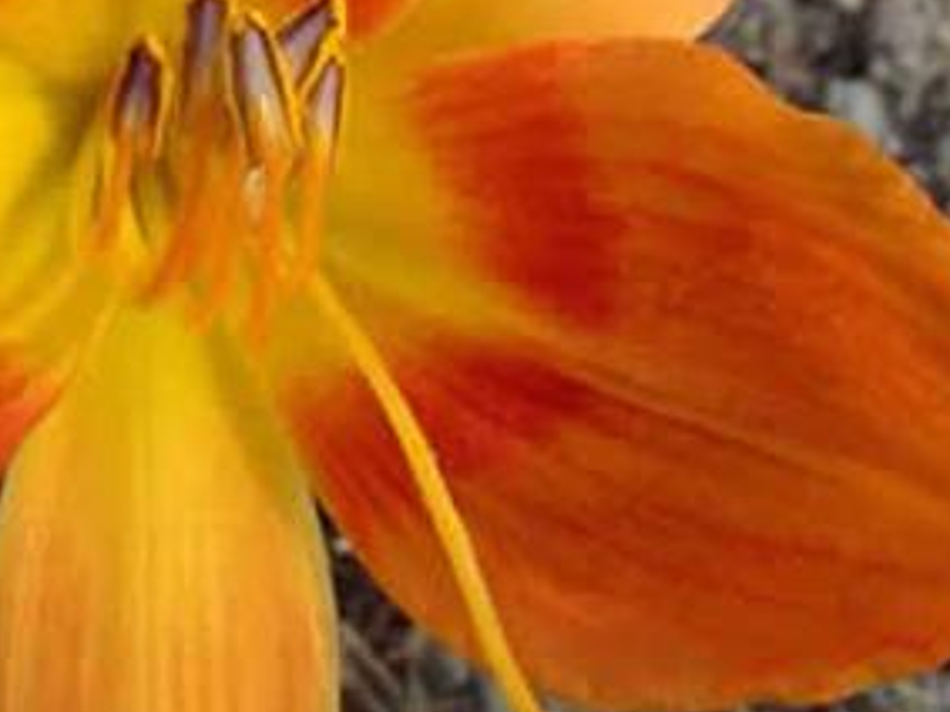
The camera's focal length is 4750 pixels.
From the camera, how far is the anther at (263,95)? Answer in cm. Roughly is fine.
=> Looks like 32cm.
